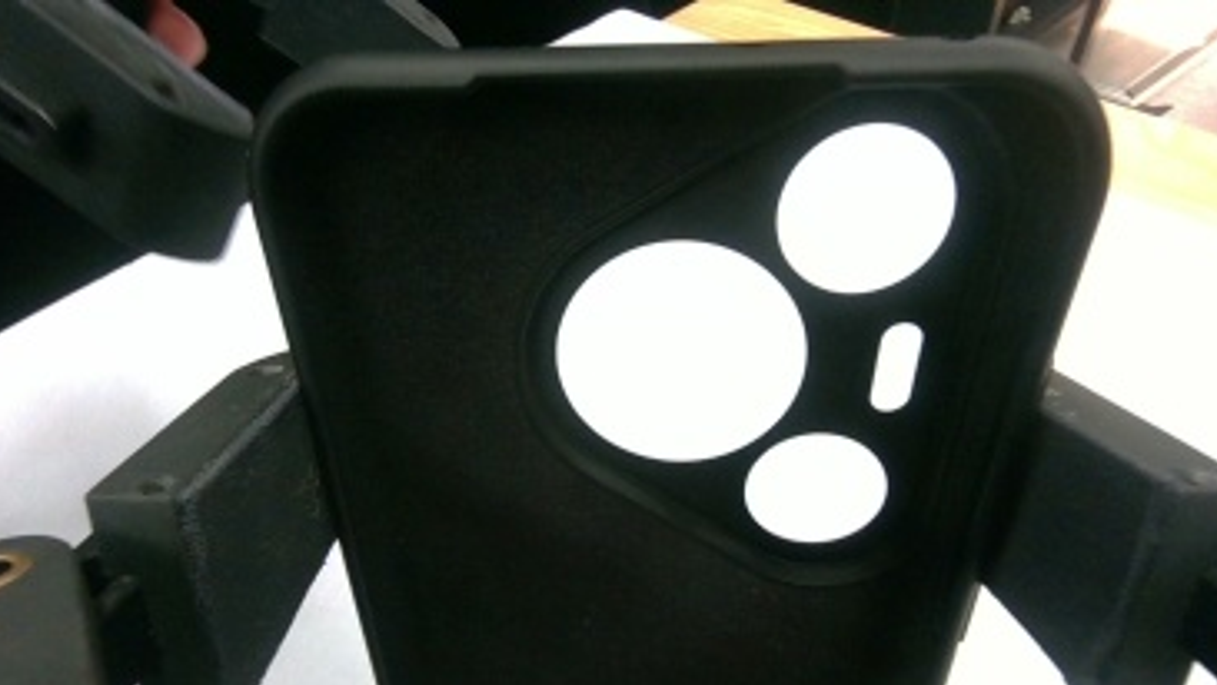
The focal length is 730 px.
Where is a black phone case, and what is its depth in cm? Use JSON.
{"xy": [633, 650], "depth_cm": 8.8}
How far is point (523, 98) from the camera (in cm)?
6.4
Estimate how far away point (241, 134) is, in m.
0.091
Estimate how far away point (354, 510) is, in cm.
8.0
